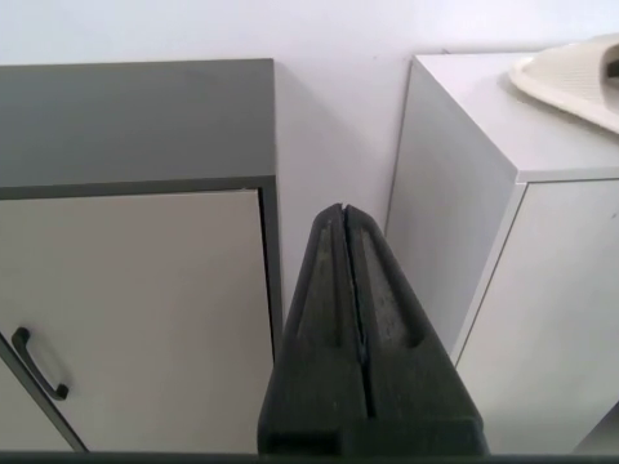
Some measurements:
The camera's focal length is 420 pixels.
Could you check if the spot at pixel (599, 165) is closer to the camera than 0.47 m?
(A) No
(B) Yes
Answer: B
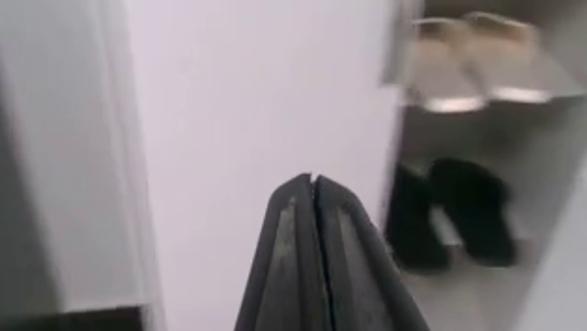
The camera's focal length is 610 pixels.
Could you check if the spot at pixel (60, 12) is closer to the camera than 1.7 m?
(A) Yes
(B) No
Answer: A
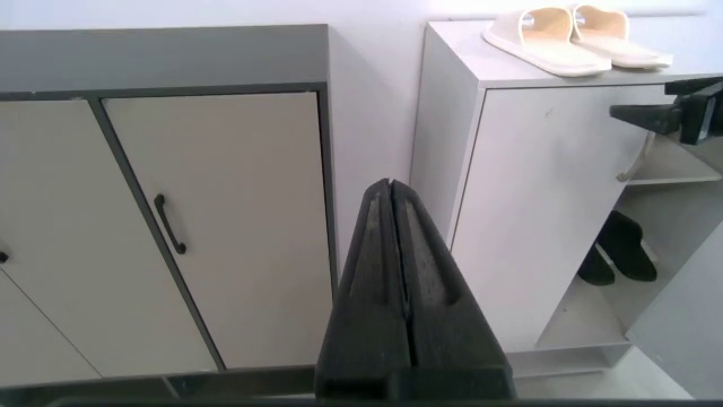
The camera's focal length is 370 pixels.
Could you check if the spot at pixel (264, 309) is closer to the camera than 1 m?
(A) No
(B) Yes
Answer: B
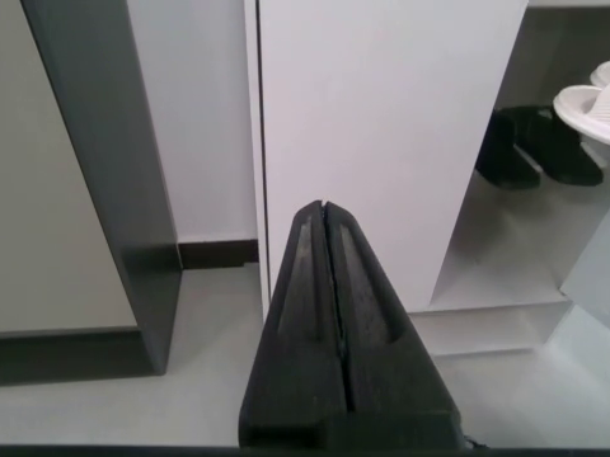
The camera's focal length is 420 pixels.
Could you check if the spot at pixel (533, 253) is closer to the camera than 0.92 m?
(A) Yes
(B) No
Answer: A
